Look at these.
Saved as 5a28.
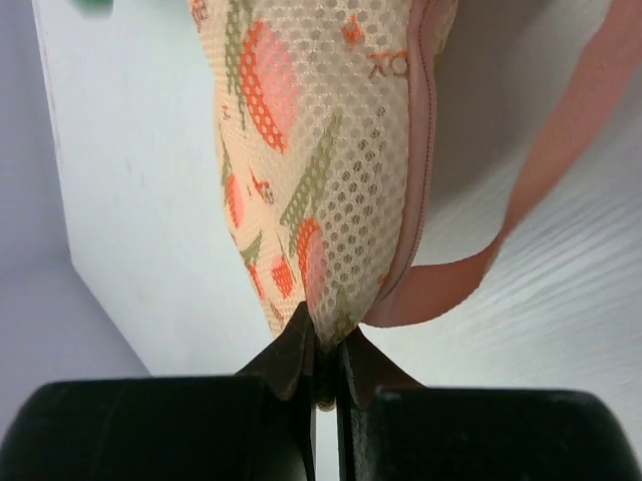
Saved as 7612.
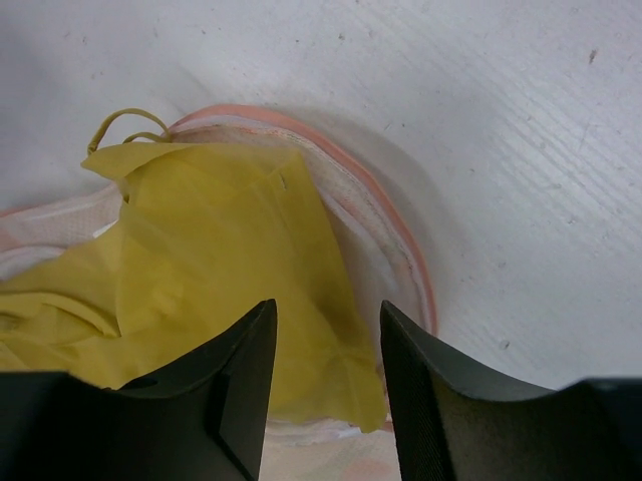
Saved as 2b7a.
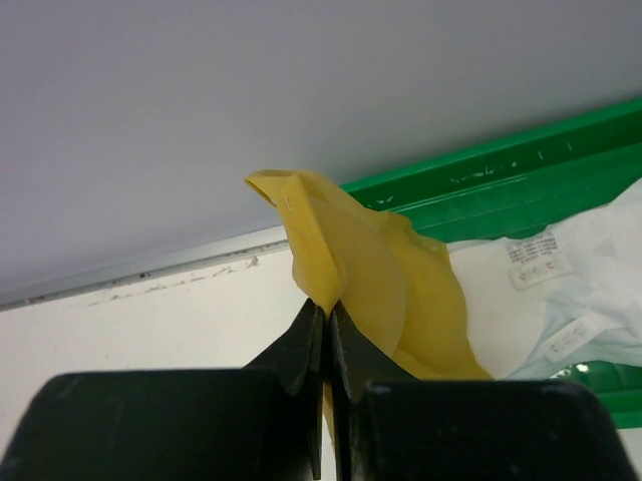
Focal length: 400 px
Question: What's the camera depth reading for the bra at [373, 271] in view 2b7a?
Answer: Around 6.1 inches.

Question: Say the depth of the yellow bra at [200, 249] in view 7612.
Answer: Around 7.3 inches.

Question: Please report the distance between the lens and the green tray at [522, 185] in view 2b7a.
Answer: Approximately 15.6 inches.

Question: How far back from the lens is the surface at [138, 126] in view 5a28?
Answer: The depth is 14.5 inches.

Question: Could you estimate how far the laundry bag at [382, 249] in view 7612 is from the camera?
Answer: Close to 6.4 inches.

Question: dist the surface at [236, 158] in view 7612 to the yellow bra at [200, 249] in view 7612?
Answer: Just about 1.9 inches.

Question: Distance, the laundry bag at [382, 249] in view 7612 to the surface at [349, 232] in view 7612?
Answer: About 0.6 inches.

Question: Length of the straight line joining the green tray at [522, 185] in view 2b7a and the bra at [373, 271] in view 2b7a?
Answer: The distance is about 12.1 inches.

